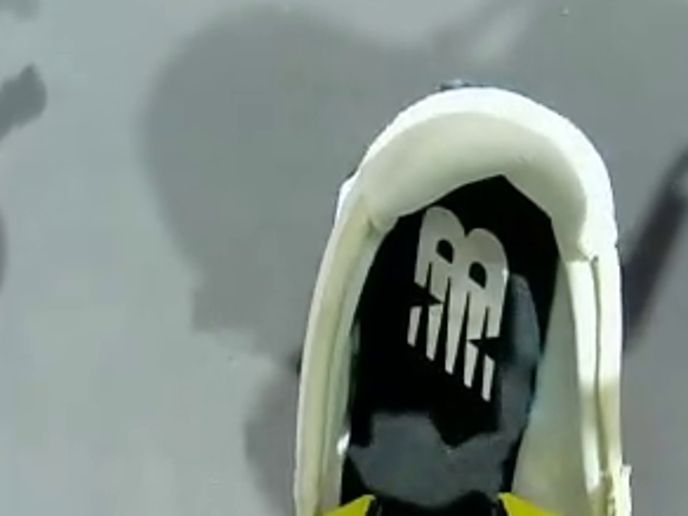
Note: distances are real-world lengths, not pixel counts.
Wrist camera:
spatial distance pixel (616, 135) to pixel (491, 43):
6.7 centimeters
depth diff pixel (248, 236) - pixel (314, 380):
8.9 centimeters
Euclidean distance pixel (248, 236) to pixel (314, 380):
10.2 centimeters
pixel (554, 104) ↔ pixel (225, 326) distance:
16.6 centimeters
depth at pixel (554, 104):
19.1 centimeters
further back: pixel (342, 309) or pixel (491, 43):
pixel (491, 43)
